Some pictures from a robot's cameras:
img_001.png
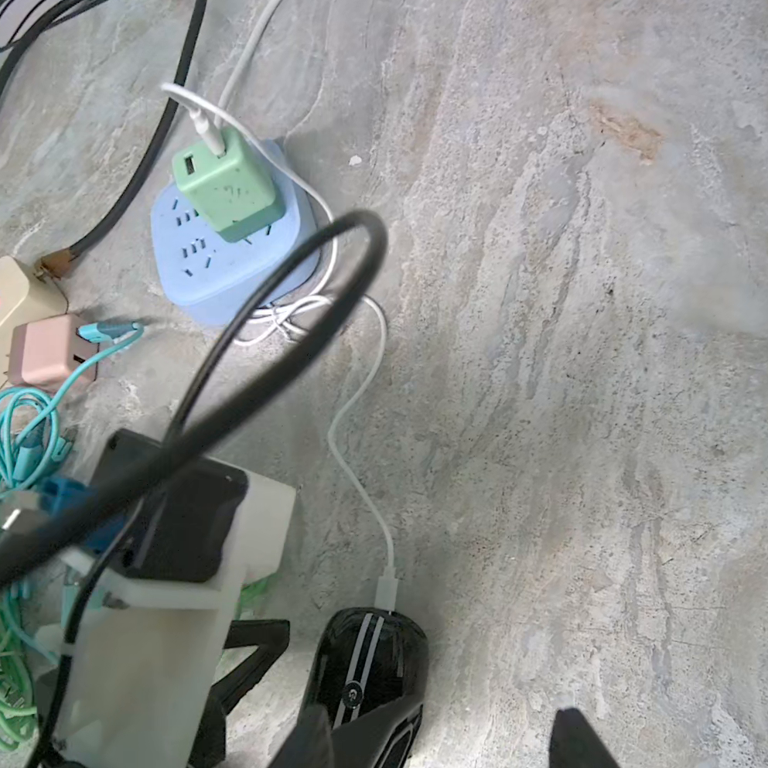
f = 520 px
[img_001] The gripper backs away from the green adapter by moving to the right.
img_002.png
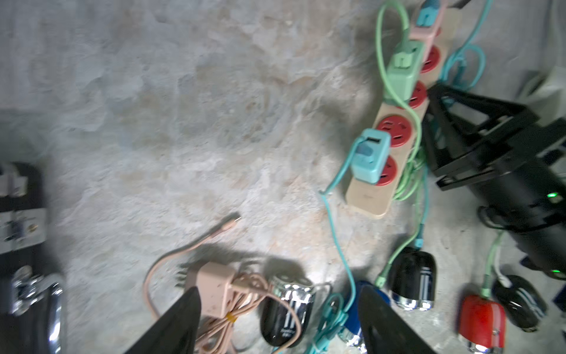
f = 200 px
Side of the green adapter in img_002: right.
